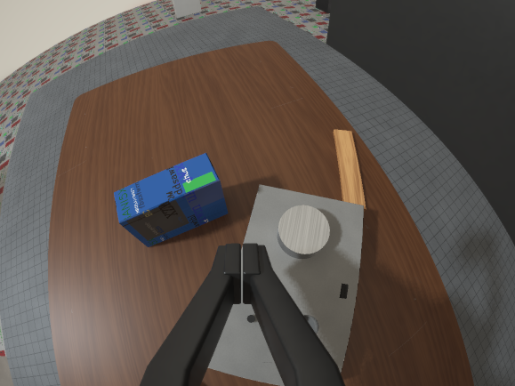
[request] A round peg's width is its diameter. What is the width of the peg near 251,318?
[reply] 0.5 centimeters
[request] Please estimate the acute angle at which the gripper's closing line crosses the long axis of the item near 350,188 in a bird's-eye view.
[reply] 83°
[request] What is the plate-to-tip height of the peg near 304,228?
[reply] 1.2 centimeters
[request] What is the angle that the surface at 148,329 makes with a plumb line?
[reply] 90°
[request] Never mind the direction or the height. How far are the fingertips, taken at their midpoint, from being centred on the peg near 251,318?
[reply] 2.9 centimeters
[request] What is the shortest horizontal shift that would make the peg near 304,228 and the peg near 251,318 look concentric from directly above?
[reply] 6.7 centimeters
